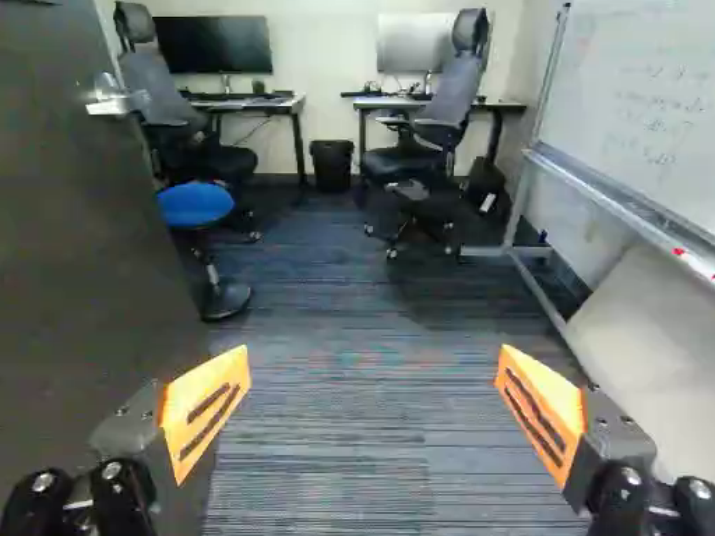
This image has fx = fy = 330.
Q1. Find the whiteboard and give the pixel.
A1. (689, 85)

Q2. Locate the blue stool with one point.
A2. (196, 204)

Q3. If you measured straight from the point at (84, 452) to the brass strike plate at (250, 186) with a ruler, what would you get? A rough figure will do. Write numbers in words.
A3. no brass strike plate visible

Q4. Please compute the straight-line distance between the dark door at (34, 239) and the point at (0, 87). A rough figure will do. Write numbers in words.
A4. nineteen centimetres

Q5. Check whether the black bin lies at a greater depth than the point at (10, 193). Yes or no?
A5. yes

